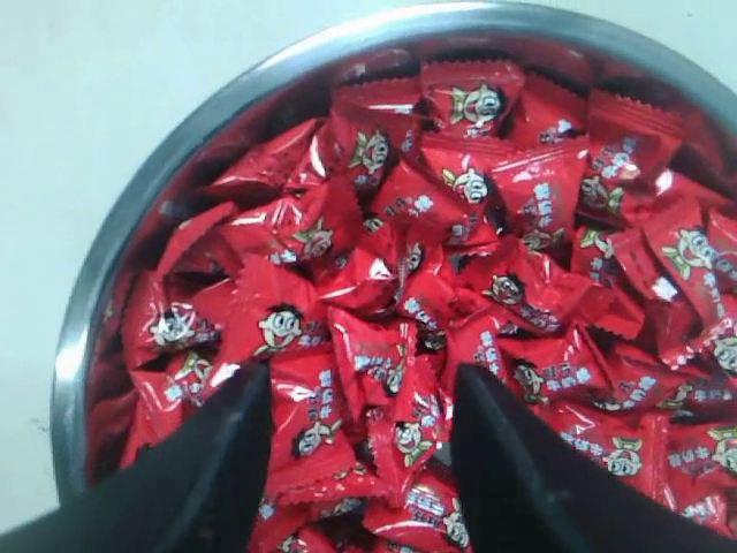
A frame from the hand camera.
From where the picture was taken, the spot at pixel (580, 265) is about 7.2 inches away.
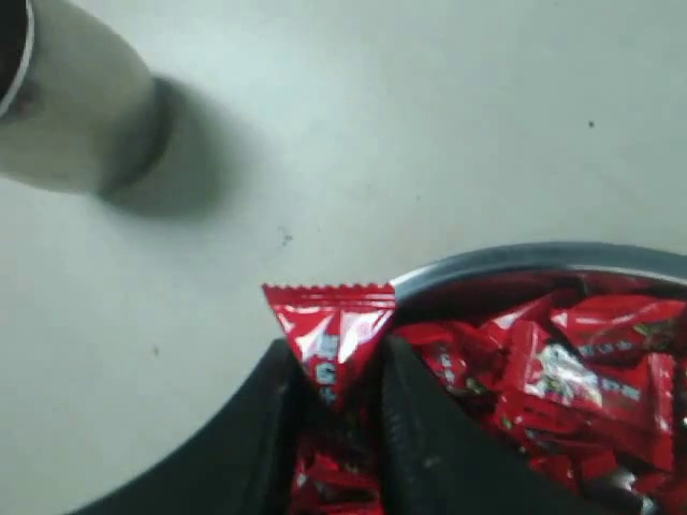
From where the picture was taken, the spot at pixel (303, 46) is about 9.1 inches away.
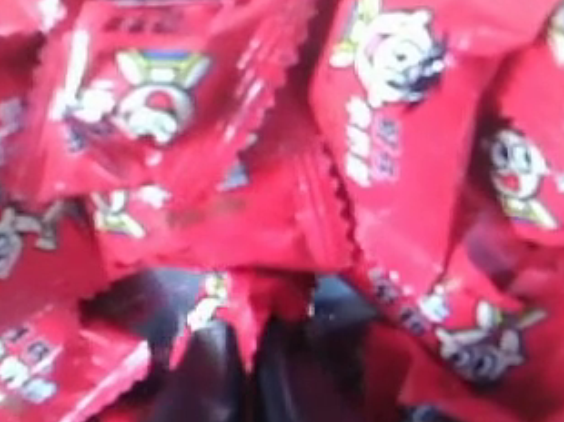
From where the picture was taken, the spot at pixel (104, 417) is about 5.7 inches away.
